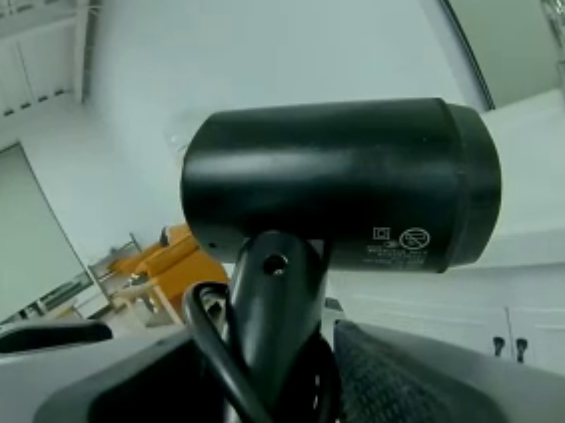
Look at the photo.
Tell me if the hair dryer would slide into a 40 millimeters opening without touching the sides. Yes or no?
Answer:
no
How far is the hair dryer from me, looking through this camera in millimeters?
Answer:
108 millimeters
